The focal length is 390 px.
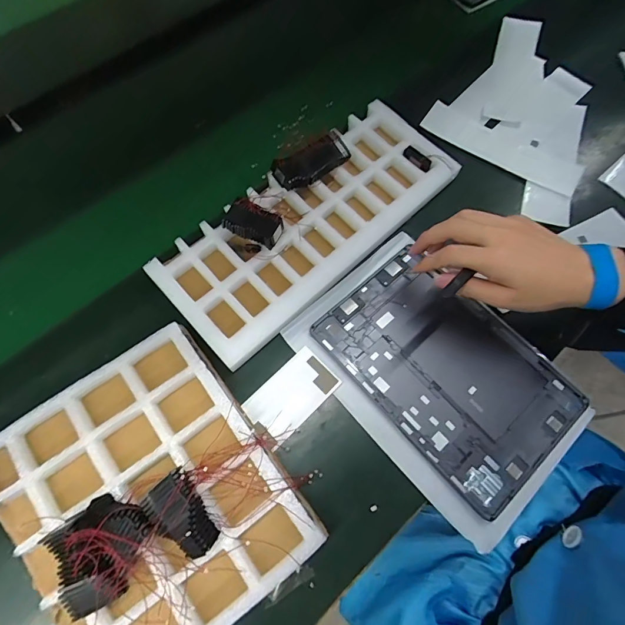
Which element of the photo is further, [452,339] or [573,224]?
[573,224]

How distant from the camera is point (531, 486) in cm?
37.4

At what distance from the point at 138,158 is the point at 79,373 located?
348mm

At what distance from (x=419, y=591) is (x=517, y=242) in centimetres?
38.3

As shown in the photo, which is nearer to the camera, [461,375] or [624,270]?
[624,270]

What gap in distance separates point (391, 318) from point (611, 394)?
963 mm

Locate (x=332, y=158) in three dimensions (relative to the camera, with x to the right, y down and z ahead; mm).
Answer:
(23, -182, 458)

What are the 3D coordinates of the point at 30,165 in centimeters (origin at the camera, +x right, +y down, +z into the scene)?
(-43.2, -22.5, 59.3)

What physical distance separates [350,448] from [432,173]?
1.120ft

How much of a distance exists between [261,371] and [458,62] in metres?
0.61

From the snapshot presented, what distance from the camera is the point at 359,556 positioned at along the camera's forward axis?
35.3 centimetres

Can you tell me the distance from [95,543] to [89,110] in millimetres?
552

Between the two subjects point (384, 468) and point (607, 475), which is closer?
point (384, 468)

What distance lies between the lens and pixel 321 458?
0.38 meters

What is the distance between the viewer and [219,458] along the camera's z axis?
347 mm

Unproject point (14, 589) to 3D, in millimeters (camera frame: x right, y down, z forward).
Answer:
(-260, 242, 338)

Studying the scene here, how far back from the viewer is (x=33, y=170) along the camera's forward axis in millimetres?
599

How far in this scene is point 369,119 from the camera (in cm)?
51.6

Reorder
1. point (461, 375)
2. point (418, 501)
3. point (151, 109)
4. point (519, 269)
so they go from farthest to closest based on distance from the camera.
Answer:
point (151, 109), point (461, 375), point (418, 501), point (519, 269)

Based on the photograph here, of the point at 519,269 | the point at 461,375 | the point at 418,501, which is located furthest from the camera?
the point at 461,375

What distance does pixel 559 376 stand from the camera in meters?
0.41

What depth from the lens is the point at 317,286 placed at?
17.02 inches

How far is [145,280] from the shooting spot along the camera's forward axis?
423 millimetres
